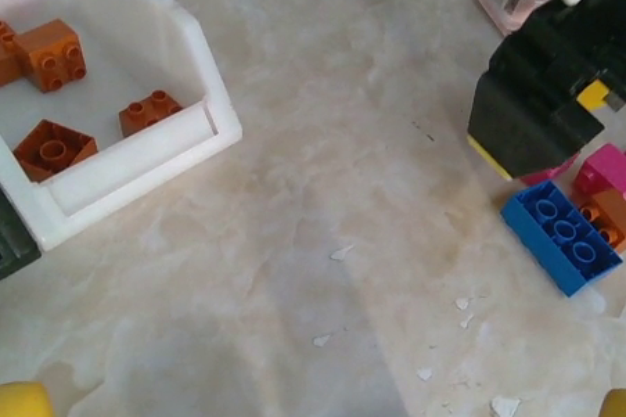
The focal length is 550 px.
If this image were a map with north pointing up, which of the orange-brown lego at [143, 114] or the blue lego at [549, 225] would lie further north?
the orange-brown lego
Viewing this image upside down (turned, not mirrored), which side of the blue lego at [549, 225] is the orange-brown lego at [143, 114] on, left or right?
right
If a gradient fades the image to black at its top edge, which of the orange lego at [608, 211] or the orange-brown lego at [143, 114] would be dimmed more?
the orange-brown lego
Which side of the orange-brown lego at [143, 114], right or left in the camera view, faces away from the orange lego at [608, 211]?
left
